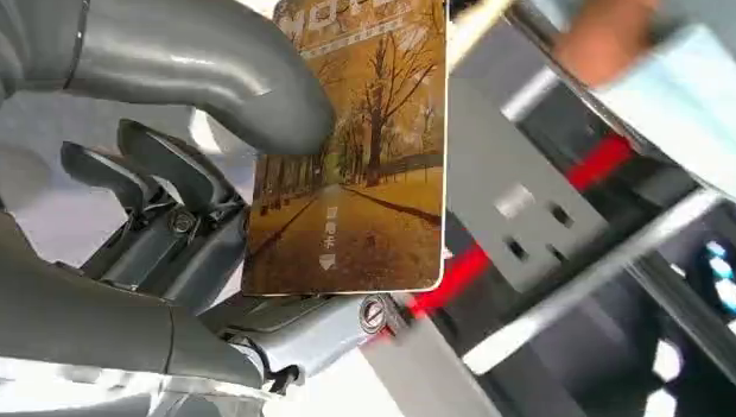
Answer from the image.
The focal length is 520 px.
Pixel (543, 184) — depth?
103.3 centimeters
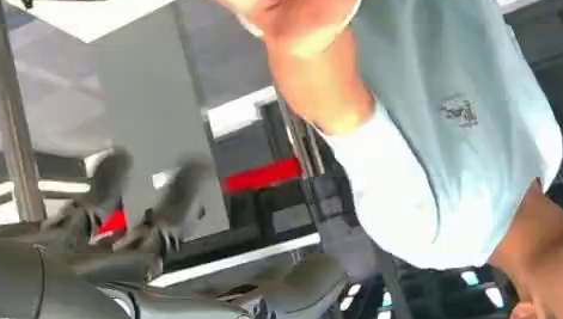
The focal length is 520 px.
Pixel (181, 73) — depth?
115.1 centimeters
